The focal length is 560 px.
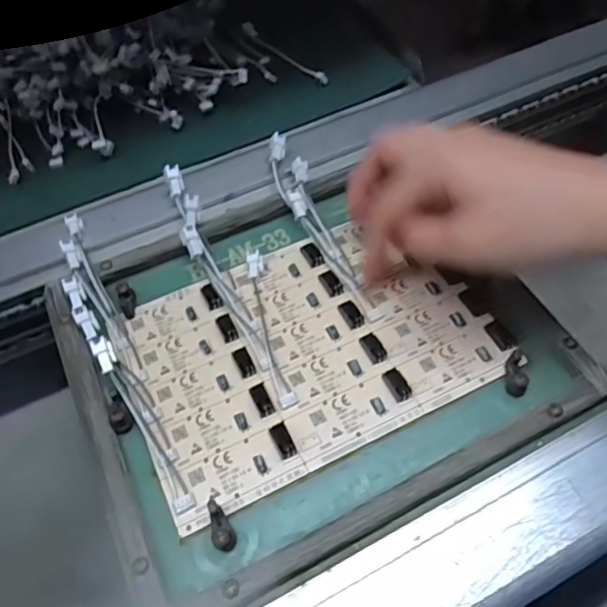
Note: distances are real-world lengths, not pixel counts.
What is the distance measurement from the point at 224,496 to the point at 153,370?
7.9 cm

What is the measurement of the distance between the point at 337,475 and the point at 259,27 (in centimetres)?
36.5

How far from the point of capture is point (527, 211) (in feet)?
0.801

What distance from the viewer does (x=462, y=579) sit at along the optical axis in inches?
9.13

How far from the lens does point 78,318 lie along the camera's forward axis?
0.983ft

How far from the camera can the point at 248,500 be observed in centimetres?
26.1

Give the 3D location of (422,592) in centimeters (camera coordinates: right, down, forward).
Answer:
(4.9, 11.9, 23.0)

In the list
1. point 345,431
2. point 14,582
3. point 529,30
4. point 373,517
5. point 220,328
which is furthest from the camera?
point 529,30

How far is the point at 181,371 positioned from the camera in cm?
29.9

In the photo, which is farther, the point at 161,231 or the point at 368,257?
the point at 161,231

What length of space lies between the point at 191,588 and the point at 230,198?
22.5 centimetres

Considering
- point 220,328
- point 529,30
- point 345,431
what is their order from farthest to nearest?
point 529,30 > point 220,328 > point 345,431

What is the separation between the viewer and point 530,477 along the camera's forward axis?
0.840 ft

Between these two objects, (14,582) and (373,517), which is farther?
(14,582)

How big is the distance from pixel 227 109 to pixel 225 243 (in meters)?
0.122

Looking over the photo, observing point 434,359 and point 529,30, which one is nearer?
point 434,359

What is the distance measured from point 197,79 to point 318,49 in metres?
0.106

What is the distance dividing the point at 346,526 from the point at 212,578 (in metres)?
0.063

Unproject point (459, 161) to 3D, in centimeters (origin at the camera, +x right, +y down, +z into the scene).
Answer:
(7.0, -6.4, 25.1)

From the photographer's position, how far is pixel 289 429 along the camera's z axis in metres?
0.277

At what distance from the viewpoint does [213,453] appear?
0.273m

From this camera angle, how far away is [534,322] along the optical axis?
11.84 inches

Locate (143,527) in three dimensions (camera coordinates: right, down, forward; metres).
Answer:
(-0.072, 0.100, 0.249)
